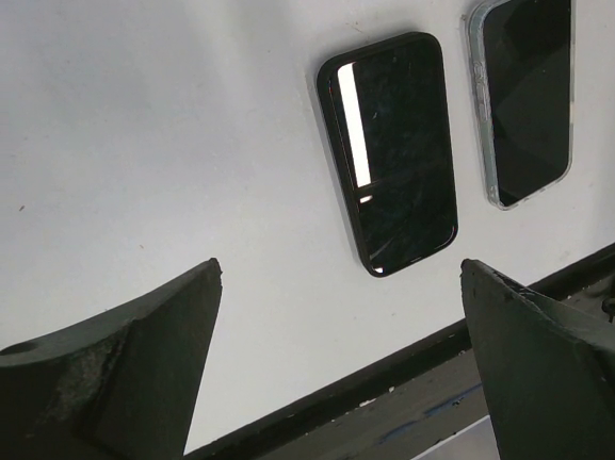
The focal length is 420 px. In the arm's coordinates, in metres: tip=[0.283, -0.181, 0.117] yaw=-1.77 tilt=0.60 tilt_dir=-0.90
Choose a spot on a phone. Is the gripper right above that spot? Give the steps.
Phone: at (522, 30)
Where the gripper would land: (265, 180)
Gap right in the image ≈ 0.164 m
Gap up in the image ≈ 0.078 m
Image right, in the arm's axes = (cos(yaw), sin(yaw)) = (cos(-1.77), sin(-1.77)) = (-0.198, -0.980)
Image up, in the arm's axes = (-sin(yaw), cos(yaw)) = (0.980, -0.198)
Move = gap right * image right + gap up * image up = 0.164 * (-0.198, -0.980) + 0.078 * (0.980, -0.198) = (0.044, -0.176) m
New position = tip + move = (0.283, -0.181) + (0.044, -0.176) = (0.327, -0.357) m
Length of the move = sqrt(0.044^2 + (-0.176)^2) = 0.181 m
Lined up (within 0.02 m)? 0.181 >= 0.02, so no
